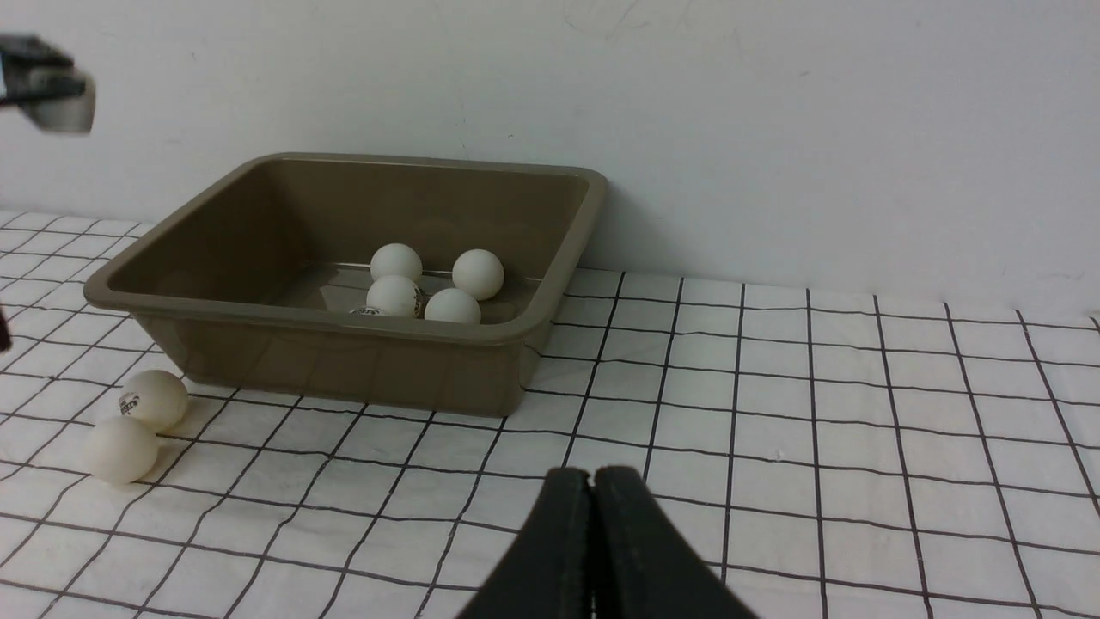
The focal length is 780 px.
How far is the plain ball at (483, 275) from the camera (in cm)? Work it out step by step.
True size ~ 3.9 cm
Opposite edges: (457, 260), (500, 286)
Apparent size = sqrt((500 - 457)**2 + (286 - 260)**2) = 50 px
Distance = focal length * true size / apparent size = 780 * 3.9 / 50 = 60.8 cm
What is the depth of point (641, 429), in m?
0.489
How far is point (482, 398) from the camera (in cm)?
48.7
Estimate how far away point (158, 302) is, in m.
0.468
